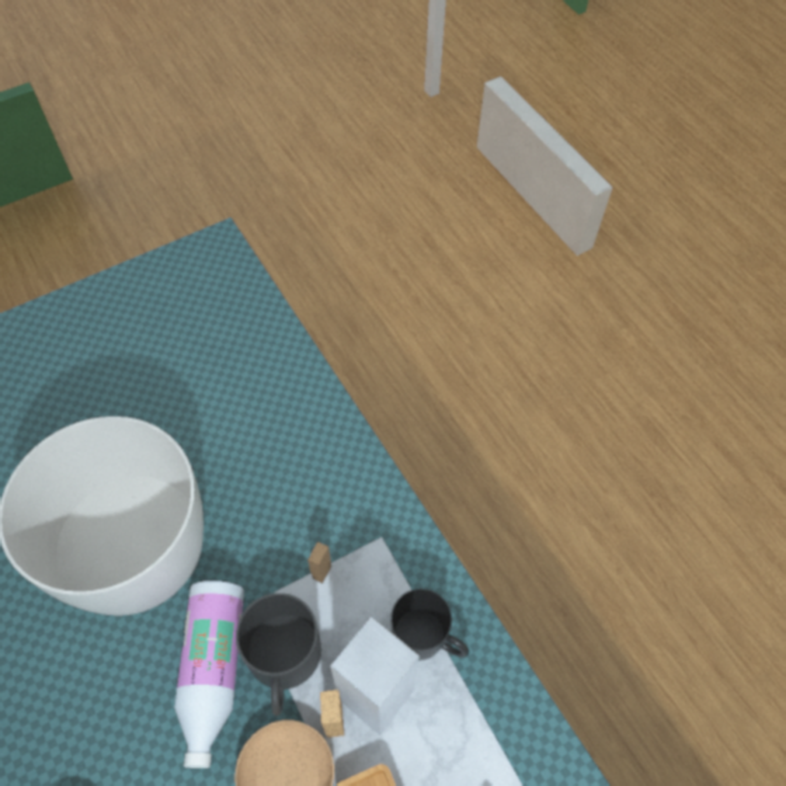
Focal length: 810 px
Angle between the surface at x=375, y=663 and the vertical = 90 degrees
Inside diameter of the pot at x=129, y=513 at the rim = 0.23m
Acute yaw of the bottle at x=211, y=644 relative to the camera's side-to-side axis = 90 degrees
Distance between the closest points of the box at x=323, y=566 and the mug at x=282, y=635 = 0.05m
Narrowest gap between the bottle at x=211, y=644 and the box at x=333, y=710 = 0.11m
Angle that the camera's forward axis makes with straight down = 31 degrees
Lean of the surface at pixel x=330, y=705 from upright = 90 degrees
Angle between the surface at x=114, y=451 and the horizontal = 83 degrees
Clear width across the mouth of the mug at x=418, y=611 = 0.07m
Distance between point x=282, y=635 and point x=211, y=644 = 0.11m
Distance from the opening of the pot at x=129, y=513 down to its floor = 0.15m
